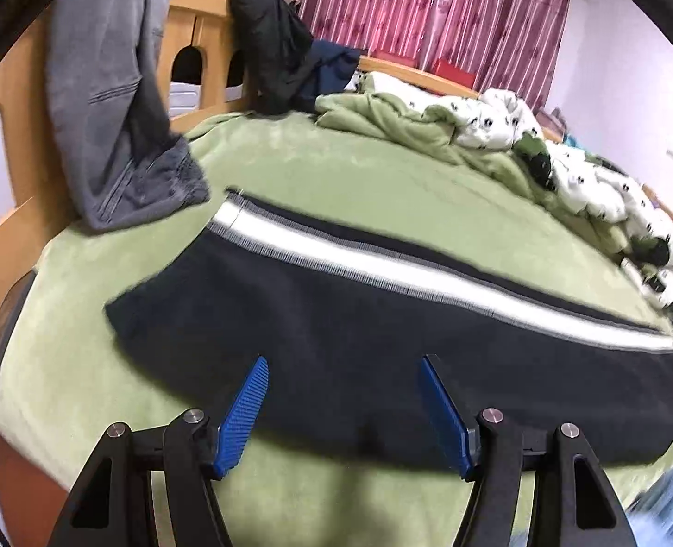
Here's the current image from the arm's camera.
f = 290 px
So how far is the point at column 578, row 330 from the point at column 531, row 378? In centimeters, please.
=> Roughly 15.4 cm
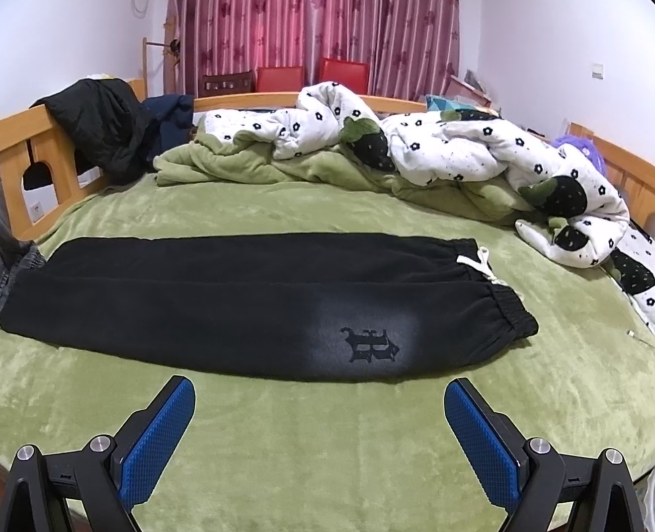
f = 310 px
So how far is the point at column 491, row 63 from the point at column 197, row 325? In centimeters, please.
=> Roughly 267.8 cm
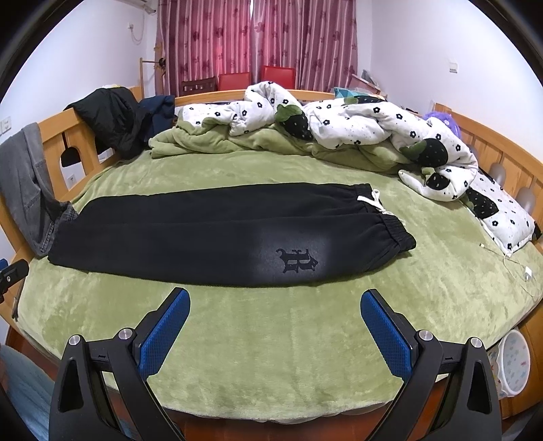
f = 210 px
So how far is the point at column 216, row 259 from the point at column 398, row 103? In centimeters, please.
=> Roughly 215.5 cm
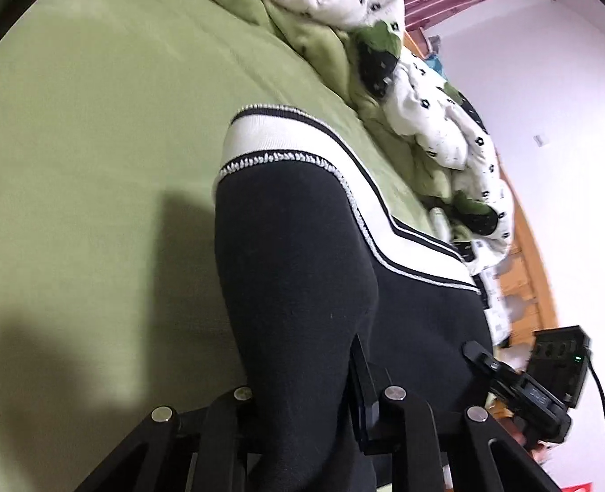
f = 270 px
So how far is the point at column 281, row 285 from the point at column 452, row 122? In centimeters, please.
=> Roughly 70.8 cm
